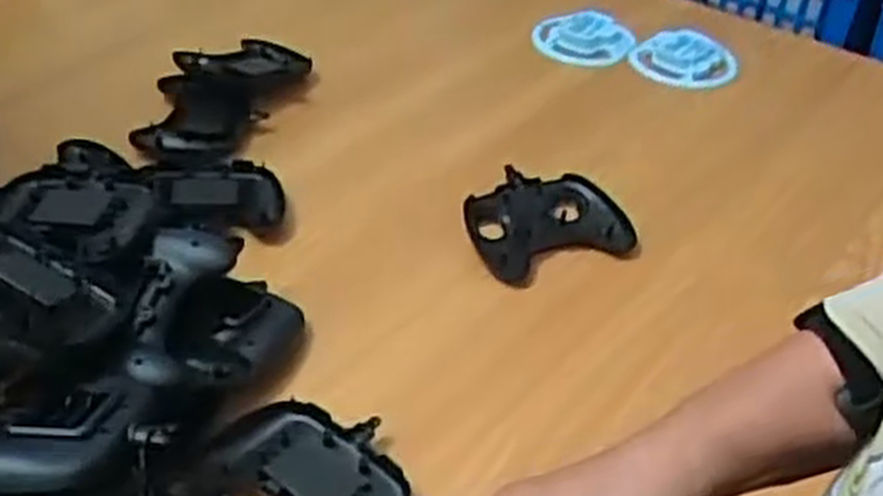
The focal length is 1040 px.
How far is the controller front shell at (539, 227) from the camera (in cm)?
81.9
